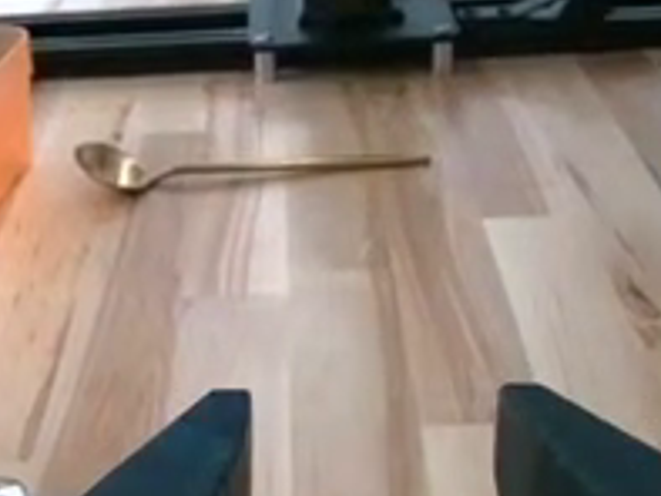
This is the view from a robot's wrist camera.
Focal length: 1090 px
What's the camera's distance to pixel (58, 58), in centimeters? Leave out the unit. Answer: 66.5
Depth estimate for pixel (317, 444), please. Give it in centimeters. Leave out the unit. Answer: 36.4
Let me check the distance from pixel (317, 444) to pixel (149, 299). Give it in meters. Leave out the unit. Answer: 0.116
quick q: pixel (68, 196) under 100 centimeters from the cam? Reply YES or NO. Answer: YES.
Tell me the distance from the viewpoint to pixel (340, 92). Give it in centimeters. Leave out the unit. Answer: 62.7
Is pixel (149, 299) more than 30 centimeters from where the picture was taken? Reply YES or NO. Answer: YES.
